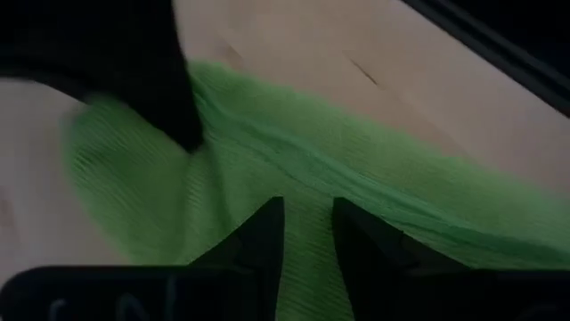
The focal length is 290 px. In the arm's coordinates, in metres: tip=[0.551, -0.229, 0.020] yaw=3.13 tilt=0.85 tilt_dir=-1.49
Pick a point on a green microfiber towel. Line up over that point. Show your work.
Green microfiber towel: pixel (289, 148)
Where the gripper would land: (315, 226)
Gap right in the image ≈ -0.010 m
Gap up in the image ≈ 0.037 m
Image right, in the arm's axes = (cos(yaw), sin(yaw)) = (cos(3.13), sin(3.13)) = (-1.000, 0.012)
Image up, in the arm's axes = (-sin(yaw), cos(yaw)) = (-0.012, -1.000)
Move = gap right × image right + gap up × image up = -0.010 × (-1.000, 0.012) + 0.037 × (-0.012, -1.000) = (0.010, -0.037) m
Target = tip + move = (0.551, -0.229) + (0.010, -0.037) = (0.561, -0.266) m
Length of the move = √(0.010² + (-0.037)²) = 0.038 m
Lined up before moving (within 0.02 m)? 0.038 ≥ 0.02, so no
